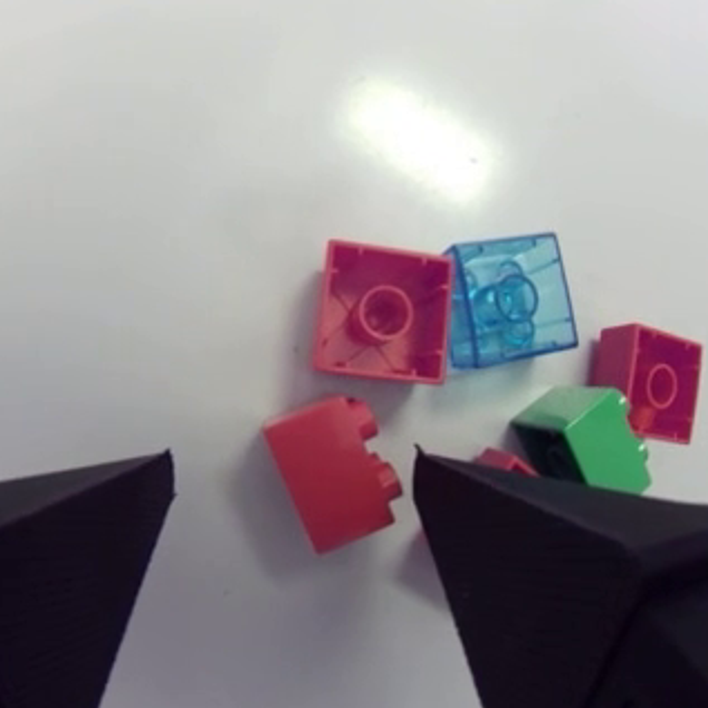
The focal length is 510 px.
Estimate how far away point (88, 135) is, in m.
0.144
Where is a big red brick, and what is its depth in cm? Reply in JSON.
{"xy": [383, 311], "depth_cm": 12.5}
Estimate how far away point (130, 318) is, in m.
0.140
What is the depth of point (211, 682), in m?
0.131
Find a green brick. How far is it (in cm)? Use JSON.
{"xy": [579, 436], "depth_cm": 10.9}
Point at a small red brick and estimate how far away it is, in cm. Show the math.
Pixel: (331, 472)
Opposite edges: (288, 491), (376, 453)
Apparent span = sqrt((376 - 288)^2 + (491 - 453)^2) = 96 px
Actual span: about 2.1 cm
Depth = focal length * actual span / apparent span = 510 * 2.1 / 96 = 11.2 cm
